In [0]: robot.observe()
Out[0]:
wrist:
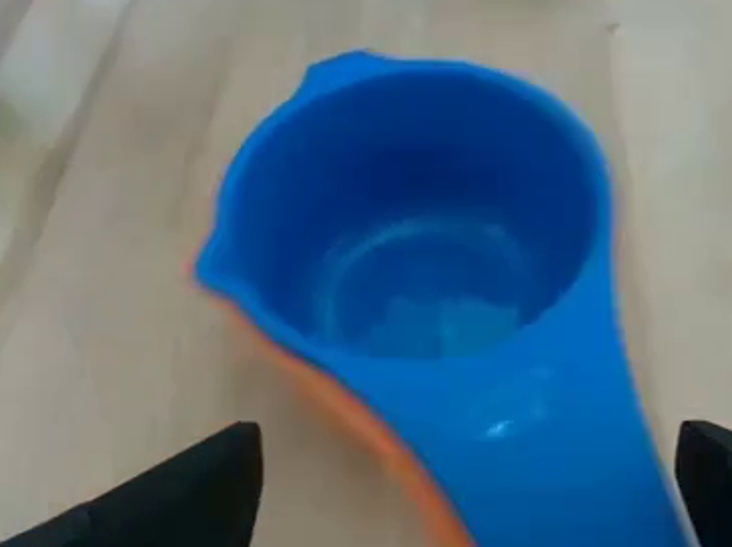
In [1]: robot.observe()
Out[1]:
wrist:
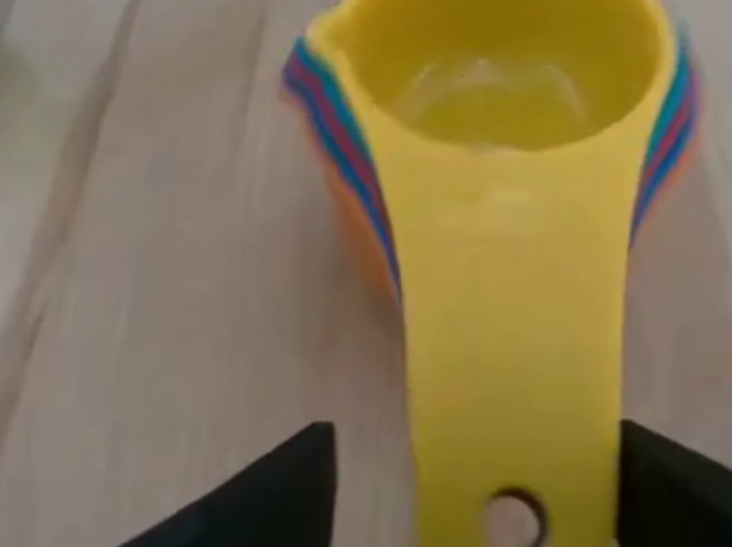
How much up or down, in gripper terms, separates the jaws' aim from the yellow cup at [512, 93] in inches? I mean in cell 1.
It's 2.2 inches up.

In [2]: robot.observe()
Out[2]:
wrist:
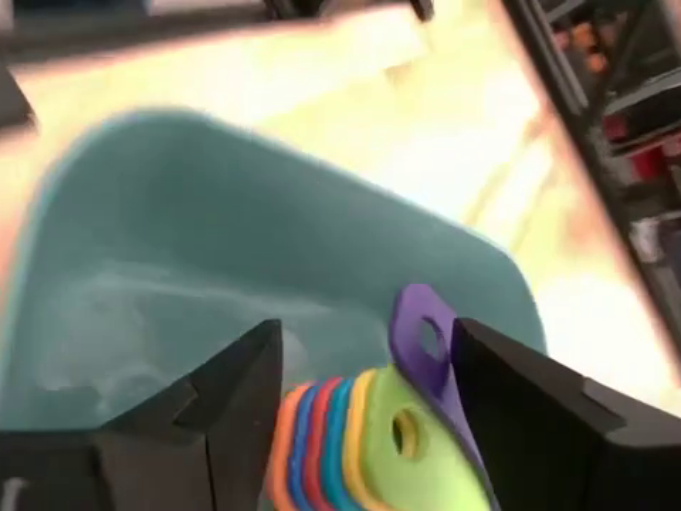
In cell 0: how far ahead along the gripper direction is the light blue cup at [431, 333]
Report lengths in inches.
I'd say 2.2 inches.

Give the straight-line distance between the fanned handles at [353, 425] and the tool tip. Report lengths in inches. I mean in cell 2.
Something like 0.8 inches.

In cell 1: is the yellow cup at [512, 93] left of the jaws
no

